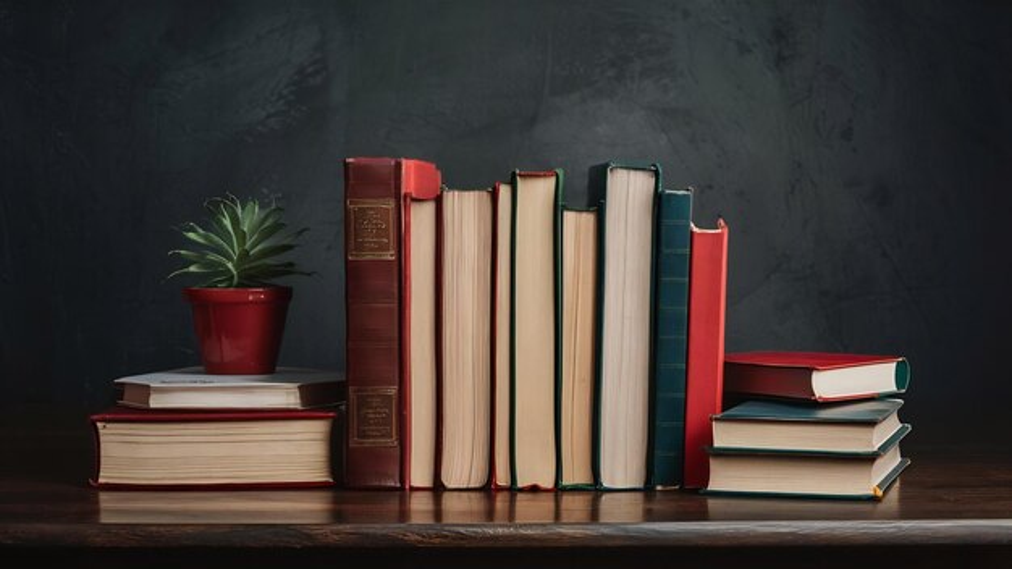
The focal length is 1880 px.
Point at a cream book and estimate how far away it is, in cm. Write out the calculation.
Position in the image: (231, 390)
Endpoints: (122, 390), (343, 388)
Size in the image = sqrt((343 - 122)^2 + (390 - 388)^2) = 221 px
Physical size ≈ 16.2 cm
Depth = focal length * physical size / size in the image = 1880 * 16.2 / 221 = 137.8 cm
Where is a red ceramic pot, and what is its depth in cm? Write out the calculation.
Position in the image: (240, 327)
Endpoints: (194, 322), (283, 332)
Size in the image = sqrt((283 - 194)^2 + (332 - 322)^2) = 90 px
Physical size ≈ 6.8 cm
Depth = focal length * physical size / size in the image = 1880 * 6.8 / 90 = 142.0 cm
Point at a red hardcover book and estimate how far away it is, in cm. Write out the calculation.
Position in the image: (383, 317)
Endpoints: (380, 485), (387, 159)
Size in the image = sqrt((387 - 380)^2 + (485 - 159)^2) = 326 px
Physical size ≈ 23.7 cm
Depth = focal length * physical size / size in the image = 1880 * 23.7 / 326 = 136.7 cm
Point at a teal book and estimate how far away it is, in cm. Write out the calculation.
Position in the image: (624, 320)
Endpoints: (621, 488), (628, 165)
Size in the image = sqrt((628 - 621)^2 + (488 - 165)^2) = 323 px
Physical size ≈ 23.5 cm
Depth = focal length * physical size / size in the image = 1880 * 23.5 / 323 = 136.8 cm
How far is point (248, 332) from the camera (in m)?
1.434
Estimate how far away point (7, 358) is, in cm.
189.5
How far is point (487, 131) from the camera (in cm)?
189.2
